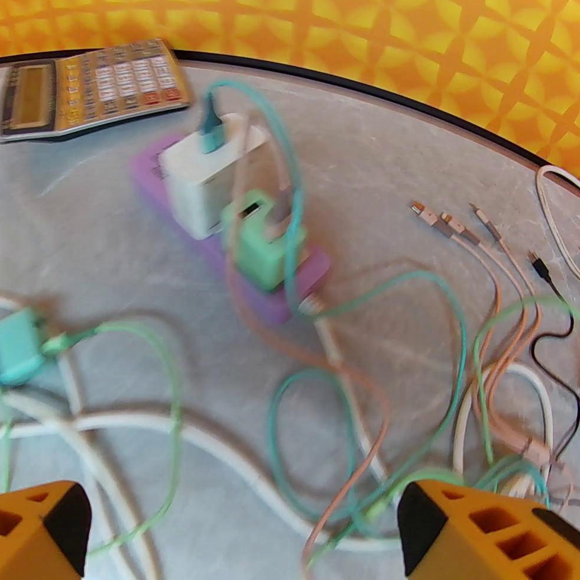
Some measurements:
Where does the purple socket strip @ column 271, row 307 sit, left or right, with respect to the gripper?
right
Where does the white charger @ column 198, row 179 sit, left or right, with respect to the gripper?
left
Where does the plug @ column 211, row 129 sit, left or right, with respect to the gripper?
left
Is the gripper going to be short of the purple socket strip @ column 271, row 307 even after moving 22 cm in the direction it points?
no
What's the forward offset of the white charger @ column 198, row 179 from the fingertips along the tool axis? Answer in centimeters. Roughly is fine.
15 cm
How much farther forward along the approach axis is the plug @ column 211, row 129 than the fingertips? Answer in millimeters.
149 mm
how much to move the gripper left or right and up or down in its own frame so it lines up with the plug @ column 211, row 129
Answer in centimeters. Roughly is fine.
1 cm left, 7 cm up
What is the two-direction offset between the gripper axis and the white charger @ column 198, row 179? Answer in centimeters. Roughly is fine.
2 cm left, 5 cm up
